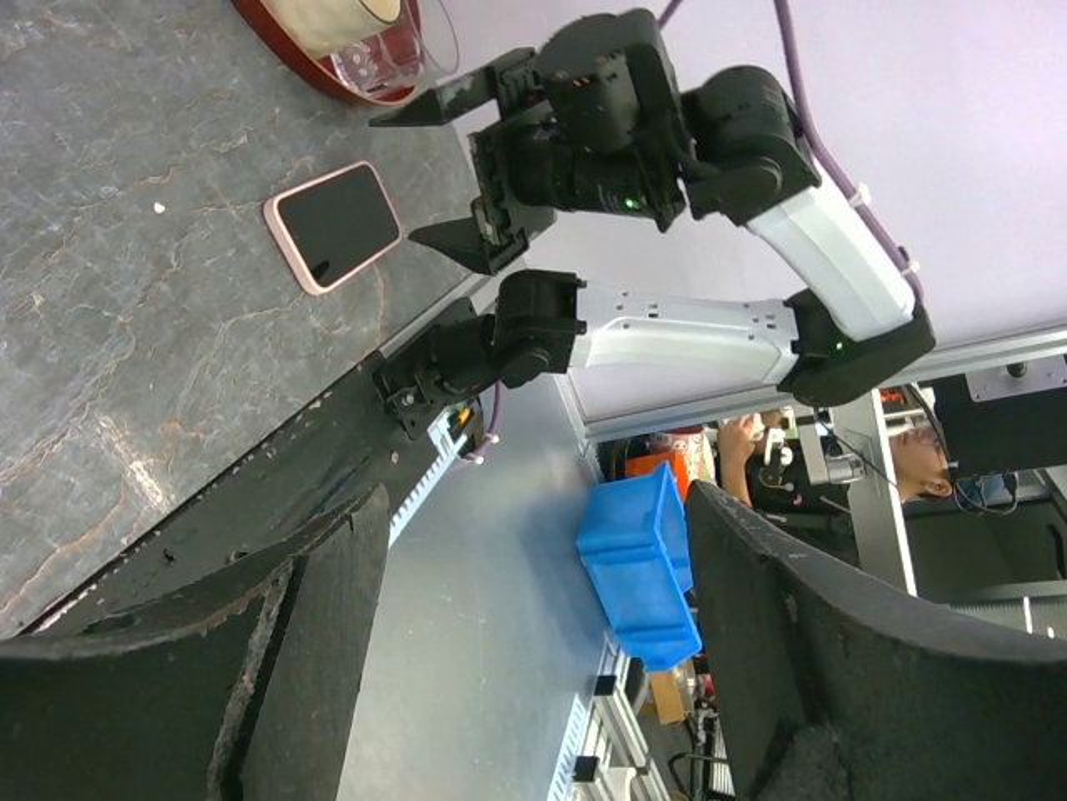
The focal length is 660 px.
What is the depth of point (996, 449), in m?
0.898
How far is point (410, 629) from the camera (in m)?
0.511
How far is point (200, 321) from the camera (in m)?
0.393
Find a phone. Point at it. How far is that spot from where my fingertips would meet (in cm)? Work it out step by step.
Where the fingertips would meet: pixel (535, 484), depth: about 14.9 cm
Phone: pixel (334, 224), depth: about 51.4 cm
Forward = object depth - fingertip depth = 51.4 - 14.9 = 36.5 cm
Right of the fingertips: about -16.3 cm
Down from the fingertips: about -16.0 cm
Straight-line distance = sqrt(forward^2 + right^2 + down^2) = sqrt(36.5^2 + (-16.3)^2 + (-16.0)^2) = 43.1 cm
